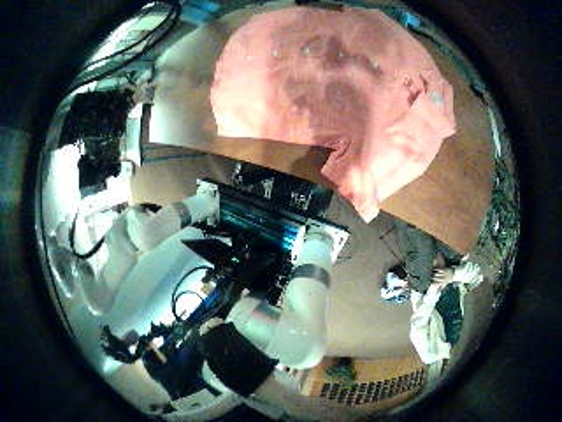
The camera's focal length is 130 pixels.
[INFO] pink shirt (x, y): column 334, row 92
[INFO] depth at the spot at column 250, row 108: 274mm.
